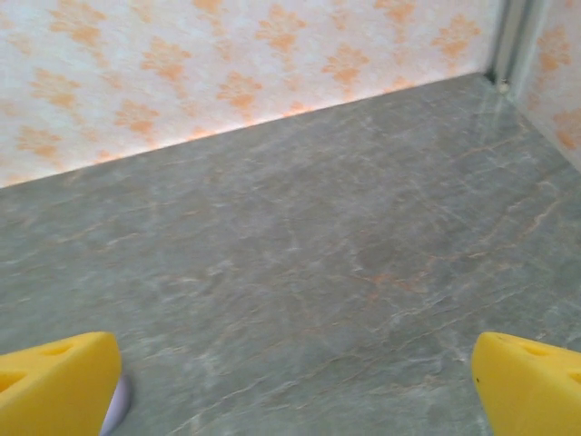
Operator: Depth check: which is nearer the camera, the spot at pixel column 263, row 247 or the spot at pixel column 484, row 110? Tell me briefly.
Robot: Going with the spot at pixel column 263, row 247.
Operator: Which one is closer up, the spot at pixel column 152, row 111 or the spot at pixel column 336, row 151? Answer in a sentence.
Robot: The spot at pixel column 336, row 151 sits closer.
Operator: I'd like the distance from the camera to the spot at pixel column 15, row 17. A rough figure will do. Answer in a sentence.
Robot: It's roughly 37 centimetres from the lens.
